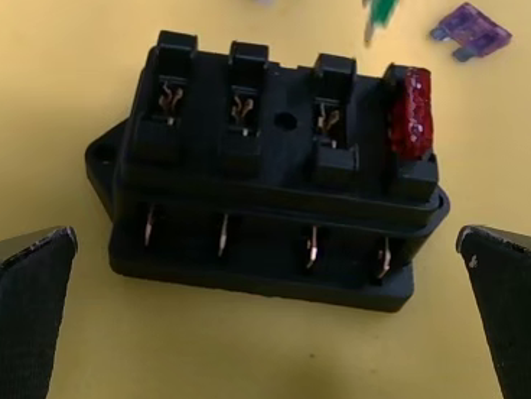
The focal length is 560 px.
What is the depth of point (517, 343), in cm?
8.4
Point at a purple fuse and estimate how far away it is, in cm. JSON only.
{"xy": [471, 28], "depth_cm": 17.8}
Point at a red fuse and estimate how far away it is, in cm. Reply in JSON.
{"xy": [409, 113], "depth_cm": 11.4}
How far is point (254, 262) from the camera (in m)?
0.12
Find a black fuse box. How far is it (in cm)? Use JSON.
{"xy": [273, 166], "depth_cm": 11.3}
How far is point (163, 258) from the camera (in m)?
0.12
